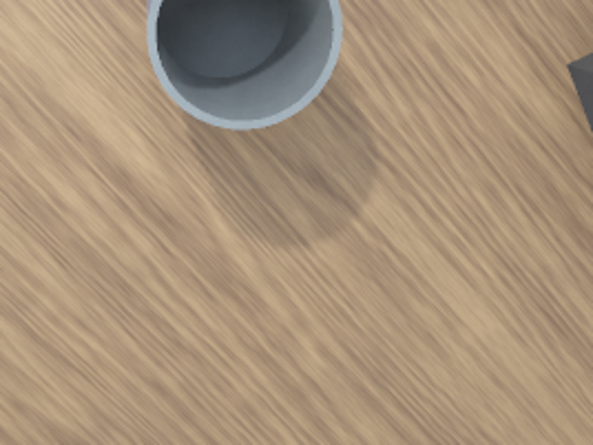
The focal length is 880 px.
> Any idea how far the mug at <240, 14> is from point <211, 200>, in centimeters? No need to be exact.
~9 centimeters
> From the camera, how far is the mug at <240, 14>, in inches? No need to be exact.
Roughly 15 inches.
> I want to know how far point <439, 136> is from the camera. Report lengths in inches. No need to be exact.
17 inches or so.
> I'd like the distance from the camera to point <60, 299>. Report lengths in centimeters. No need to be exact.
42 centimeters from the camera.
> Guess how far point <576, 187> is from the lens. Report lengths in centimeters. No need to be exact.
I'd say 44 centimeters.
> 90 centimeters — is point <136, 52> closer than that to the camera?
Yes.
